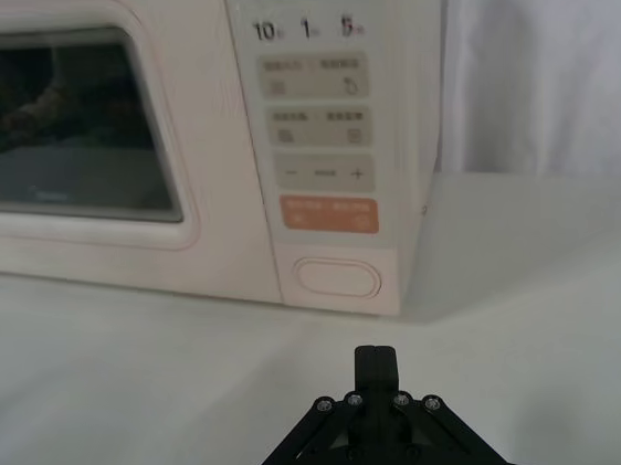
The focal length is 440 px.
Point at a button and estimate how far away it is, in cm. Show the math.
Position in the image: (323, 276)
Opposite edges: (295, 273), (380, 281)
Size in pixels = √((380 − 295)² + (281 − 273)²) = 85 px
Physical size ≈ 5.6 cm
Distance = focal length × physical size / size in pixels = 440 × 5.6 / 85 = 29.0 cm
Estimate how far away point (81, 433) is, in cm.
24.0
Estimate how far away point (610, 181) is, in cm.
46.1
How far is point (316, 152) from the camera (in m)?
0.237
